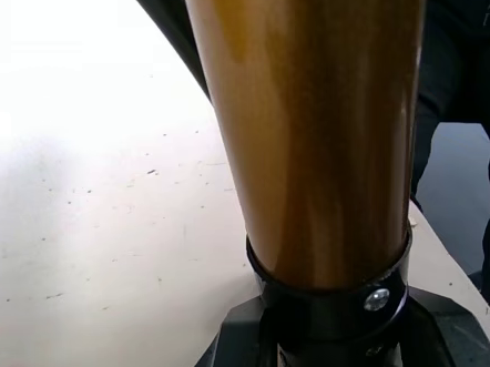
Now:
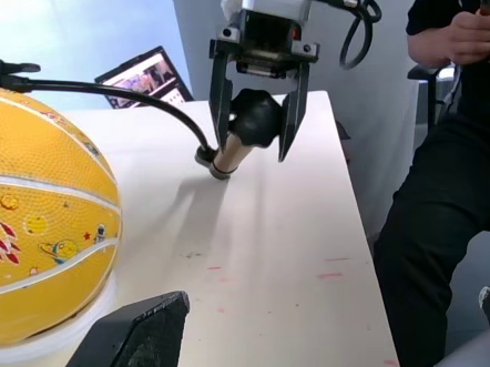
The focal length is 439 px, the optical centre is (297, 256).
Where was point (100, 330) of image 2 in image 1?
on the gripper
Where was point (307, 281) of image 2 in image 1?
hidden
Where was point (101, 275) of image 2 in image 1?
out of view
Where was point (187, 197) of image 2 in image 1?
out of view
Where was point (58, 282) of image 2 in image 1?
out of view
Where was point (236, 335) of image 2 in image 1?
out of view
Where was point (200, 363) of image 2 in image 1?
out of view
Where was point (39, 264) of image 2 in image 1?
out of view
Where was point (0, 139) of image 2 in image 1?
out of view
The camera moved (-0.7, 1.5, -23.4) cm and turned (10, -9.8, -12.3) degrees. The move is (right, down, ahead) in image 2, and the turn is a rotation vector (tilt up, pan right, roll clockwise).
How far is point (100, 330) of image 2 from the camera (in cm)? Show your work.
Match in image 1: it moves with the camera, so can't triangulate
Depth ≈ 7.2 cm
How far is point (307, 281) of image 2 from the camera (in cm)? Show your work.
Match in image 1: hidden, so can't triangulate
Depth ≈ 32.9 cm
